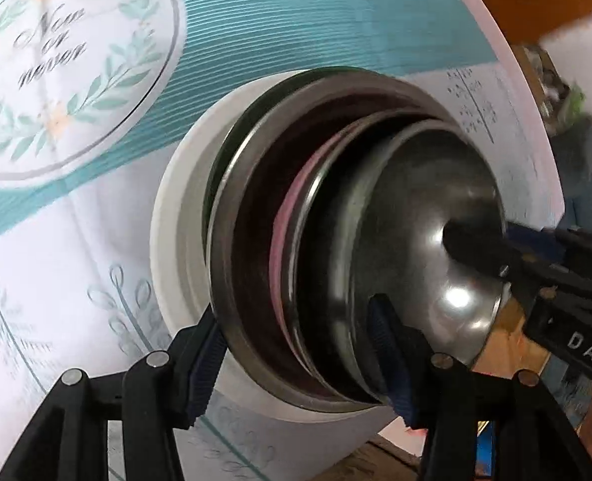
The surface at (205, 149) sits 13.7cm from the camera.
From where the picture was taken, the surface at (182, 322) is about 14.4cm away.
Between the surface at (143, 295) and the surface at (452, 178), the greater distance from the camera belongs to the surface at (143, 295).
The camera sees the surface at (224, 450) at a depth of 16.1cm.
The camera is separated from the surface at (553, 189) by 33.8cm.
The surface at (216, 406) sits 16.2cm from the camera.
